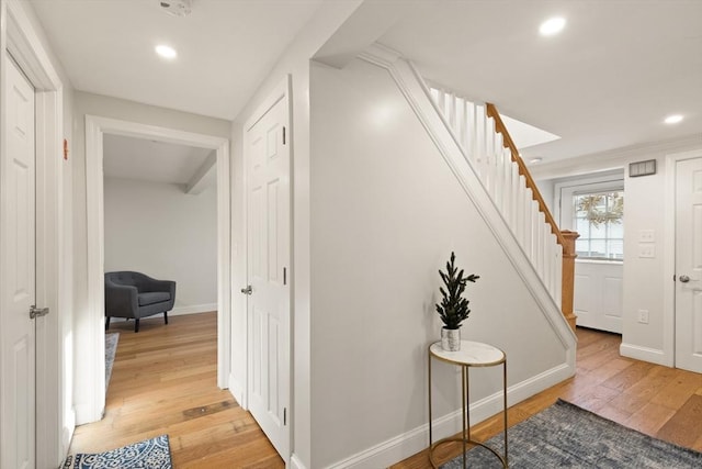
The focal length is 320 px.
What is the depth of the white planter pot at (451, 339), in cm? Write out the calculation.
Opposite edges: (450, 328), (450, 351)
Real size ≈ 12.8 cm
Size in the image = 351 - 328 = 23 px
Distance from the camera = focal length · real size / size in the image = 320 · 12.8 / 23 = 178.1 cm
